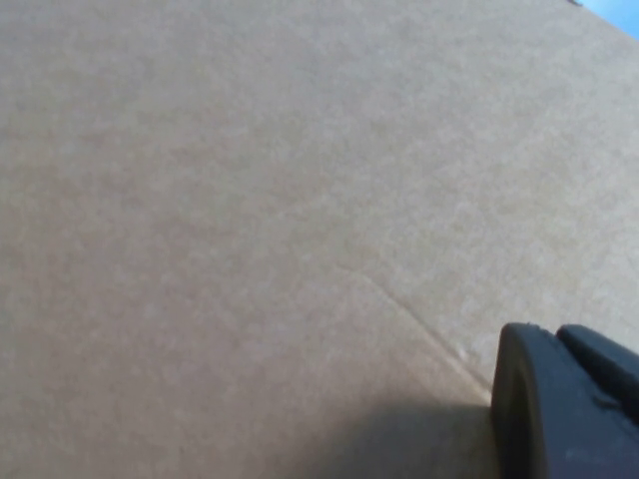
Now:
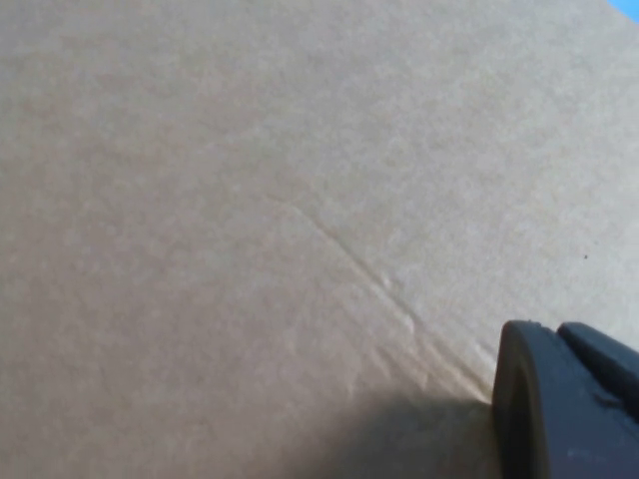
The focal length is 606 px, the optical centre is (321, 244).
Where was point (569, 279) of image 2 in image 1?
out of view
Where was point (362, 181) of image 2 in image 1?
[431, 248]
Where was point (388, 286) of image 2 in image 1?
[464, 358]
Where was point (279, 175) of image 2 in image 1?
[348, 243]
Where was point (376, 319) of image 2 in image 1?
[454, 394]
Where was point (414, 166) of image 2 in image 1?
[483, 231]
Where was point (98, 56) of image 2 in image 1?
[172, 130]
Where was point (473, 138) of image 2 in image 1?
[542, 201]
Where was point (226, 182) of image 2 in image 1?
[296, 251]
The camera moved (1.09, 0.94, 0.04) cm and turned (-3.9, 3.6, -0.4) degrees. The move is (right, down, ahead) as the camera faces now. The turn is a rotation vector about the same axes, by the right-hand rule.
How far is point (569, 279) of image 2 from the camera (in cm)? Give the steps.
Same point in image 1: out of view, so can't triangulate
Depth ≈ 21.1 cm
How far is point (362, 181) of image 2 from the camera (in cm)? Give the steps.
Same point in image 1: (431, 248)
Lens distortion: small
Without the rotation = (431, 248) rotated by (3.9, -3.6, 0.4) degrees = (392, 207)
Disparity in x = 392 − 362 = 30 px
Pixels from centre = 392 − 321 = 71 px
Depth = (focal length × move right − pixels from centre × move ahead) / disparity = (606 × 1.09 − 71 × 0.04) / 30 = (660.54 − 2.84) / 30 = 657.7 / 30 = 21.9 cm
